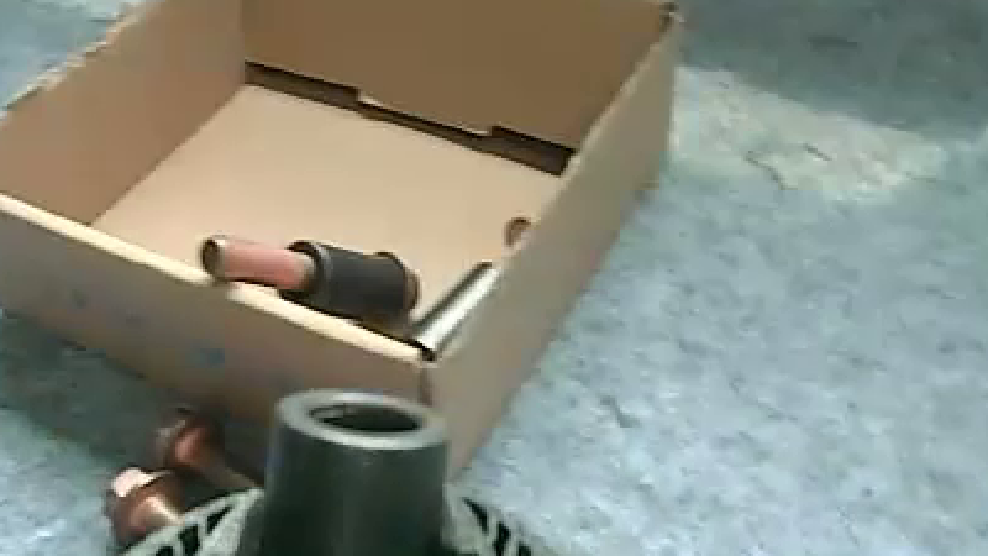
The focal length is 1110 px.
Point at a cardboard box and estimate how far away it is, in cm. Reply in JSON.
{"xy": [342, 87], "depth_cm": 38.4}
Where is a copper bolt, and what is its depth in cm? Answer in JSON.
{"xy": [144, 495], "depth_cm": 25.8}
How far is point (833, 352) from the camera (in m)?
0.286
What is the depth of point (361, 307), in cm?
28.1
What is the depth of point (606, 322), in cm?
30.1
